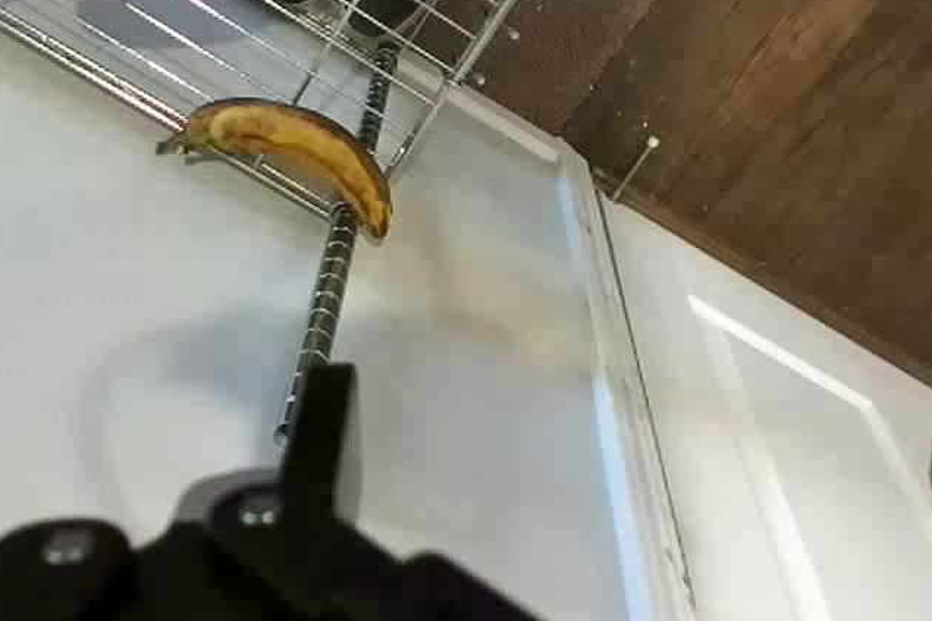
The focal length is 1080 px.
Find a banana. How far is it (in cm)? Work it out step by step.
Position in the image: (288, 135)
Opposite edges: (191, 114), (389, 191)
Size in the image = √((389 − 191)² + (191 − 114)²) = 212 px
Actual size ≈ 15.7 cm
Distance from the camera = focal length × actual size / size in the image = 1080 × 15.7 / 212 = 80.0 cm
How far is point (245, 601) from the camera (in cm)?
10.8
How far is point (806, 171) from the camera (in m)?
1.53
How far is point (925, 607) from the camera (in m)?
1.01
